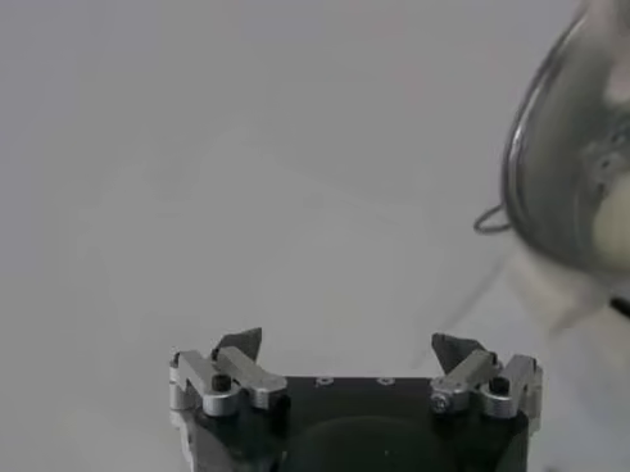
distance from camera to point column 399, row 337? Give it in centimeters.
66.5 cm
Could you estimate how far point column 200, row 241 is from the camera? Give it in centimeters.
60.6 cm
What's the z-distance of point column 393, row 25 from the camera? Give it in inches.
18.5 in
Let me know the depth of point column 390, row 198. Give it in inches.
22.2 in
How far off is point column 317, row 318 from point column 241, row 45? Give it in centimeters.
39.5 cm
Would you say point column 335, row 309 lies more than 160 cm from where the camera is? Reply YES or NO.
NO
